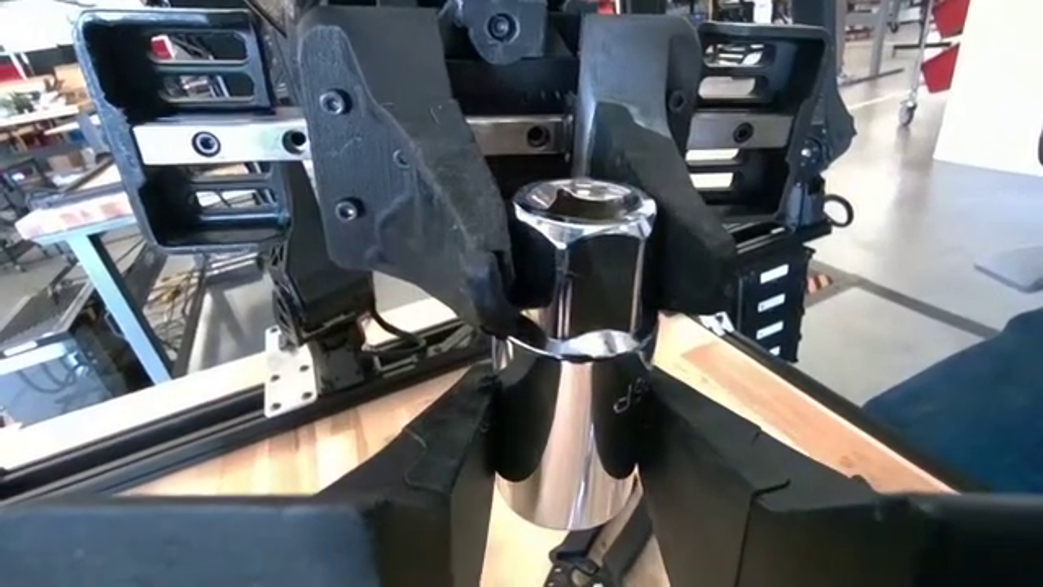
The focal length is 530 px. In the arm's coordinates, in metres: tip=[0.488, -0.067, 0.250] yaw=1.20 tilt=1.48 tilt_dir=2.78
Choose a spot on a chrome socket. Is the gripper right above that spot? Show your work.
Chrome socket: pixel (582, 353)
Where the gripper would land: (574, 390)
Error right in the picture ≈ 0.003 m
Error up in the picture ≈ -0.019 m, after correcting for the viewing angle (in raw pixels, the point is above the landing spot)
Picture right, in the arm's axes = (cos(yaw), sin(yaw)) = (cos(1.20), sin(1.20)) = (0.362, 0.932)
Picture up, in the arm's axes = (-sin(yaw), cos(yaw)) = (-0.932, 0.362)
Move = error right · picture right + error up · picture up = 0.003 · (0.362, 0.932) + (-0.019) · (-0.932, 0.362) = (0.019, -0.004) m
Goal = tip + move = (0.488, -0.067) + (0.019, -0.004) = (0.507, -0.071) m
Distance to move = √(0.019² + (-0.004)²) = 0.019 m
Lined up (within 0.02 m)? 0.019 < 0.02, so yes
